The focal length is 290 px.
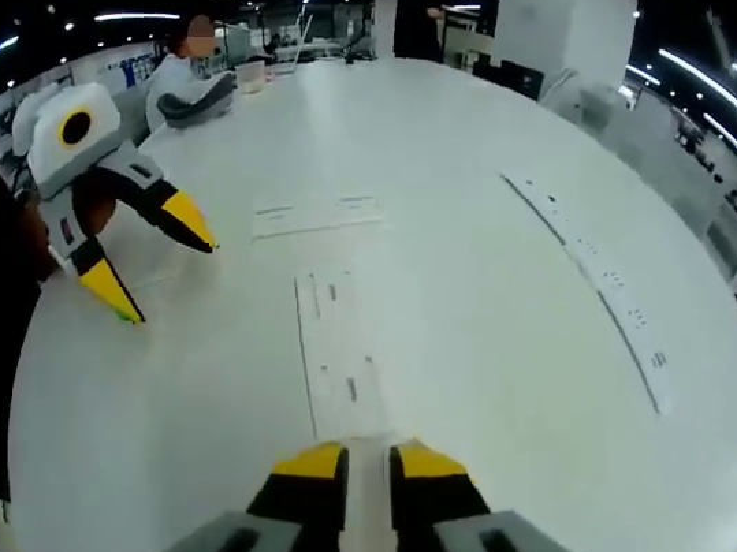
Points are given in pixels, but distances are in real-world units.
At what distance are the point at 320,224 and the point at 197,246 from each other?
9.4 centimetres

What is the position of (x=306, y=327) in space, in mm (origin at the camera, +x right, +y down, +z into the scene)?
(-35, 29, 158)

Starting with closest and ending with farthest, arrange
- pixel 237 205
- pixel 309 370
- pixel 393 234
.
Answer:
pixel 309 370
pixel 393 234
pixel 237 205

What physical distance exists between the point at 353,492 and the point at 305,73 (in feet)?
3.66

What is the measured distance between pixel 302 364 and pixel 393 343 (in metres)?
0.05

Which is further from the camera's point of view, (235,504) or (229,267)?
(229,267)

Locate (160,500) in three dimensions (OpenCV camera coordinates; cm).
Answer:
(-10.7, 11.0, 8.3)

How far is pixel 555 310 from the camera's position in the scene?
17.3 cm

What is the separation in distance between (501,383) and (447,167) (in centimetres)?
24.2

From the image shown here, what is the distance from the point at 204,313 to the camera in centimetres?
16.1

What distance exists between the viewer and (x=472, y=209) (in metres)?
0.24

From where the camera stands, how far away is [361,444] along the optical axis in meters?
0.12

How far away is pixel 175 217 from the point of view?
0.15 m

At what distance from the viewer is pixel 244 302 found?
16.8 centimetres

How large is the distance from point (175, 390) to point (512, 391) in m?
0.19

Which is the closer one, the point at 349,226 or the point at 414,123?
the point at 349,226

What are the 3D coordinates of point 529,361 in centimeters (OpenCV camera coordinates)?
(9.6, 4.8, 14.7)

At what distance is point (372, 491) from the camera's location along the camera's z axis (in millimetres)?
101

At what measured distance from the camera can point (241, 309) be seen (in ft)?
0.54

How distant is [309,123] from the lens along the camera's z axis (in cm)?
38.8

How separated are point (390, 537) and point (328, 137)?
399mm

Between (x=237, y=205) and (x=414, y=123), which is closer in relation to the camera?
(x=237, y=205)

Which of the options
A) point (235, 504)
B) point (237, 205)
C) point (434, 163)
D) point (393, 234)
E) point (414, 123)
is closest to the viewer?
point (235, 504)
